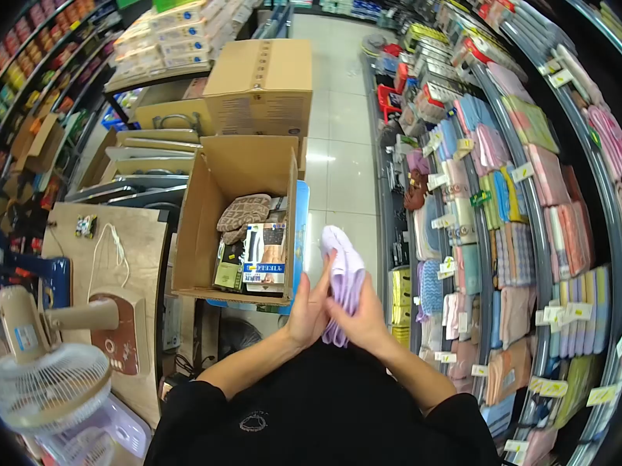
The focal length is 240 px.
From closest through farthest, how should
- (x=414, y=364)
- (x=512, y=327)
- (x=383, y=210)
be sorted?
(x=414, y=364) → (x=512, y=327) → (x=383, y=210)

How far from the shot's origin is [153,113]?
105.8cm

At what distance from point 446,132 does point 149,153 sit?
4.754 feet

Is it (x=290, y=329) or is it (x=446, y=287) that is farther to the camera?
(x=446, y=287)

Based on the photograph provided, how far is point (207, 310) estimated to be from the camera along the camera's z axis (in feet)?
4.015

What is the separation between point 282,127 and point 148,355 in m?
0.986

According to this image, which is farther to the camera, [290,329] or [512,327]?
[512,327]

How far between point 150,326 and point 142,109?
4.111ft

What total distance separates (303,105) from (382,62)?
4.838 ft

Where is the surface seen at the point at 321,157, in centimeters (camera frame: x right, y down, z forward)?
(7.5, -55.4, 170.3)

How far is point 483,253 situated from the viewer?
64.6cm

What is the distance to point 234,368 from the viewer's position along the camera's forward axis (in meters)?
0.338

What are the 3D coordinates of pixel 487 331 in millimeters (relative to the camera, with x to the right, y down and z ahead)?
(562, 321, 561)

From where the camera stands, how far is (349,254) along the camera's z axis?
1.206ft

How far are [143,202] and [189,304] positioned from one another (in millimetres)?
529

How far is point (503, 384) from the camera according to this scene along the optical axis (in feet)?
1.462

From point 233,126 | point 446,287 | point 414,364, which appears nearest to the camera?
point 414,364

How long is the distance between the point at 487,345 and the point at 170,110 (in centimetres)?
180.0

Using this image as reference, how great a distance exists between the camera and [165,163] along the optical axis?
1000mm

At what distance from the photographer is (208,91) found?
2.391ft

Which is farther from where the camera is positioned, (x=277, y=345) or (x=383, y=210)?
(x=383, y=210)

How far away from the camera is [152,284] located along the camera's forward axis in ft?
1.958

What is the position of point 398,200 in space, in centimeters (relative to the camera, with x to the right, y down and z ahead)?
(57.9, -21.5, 149.9)
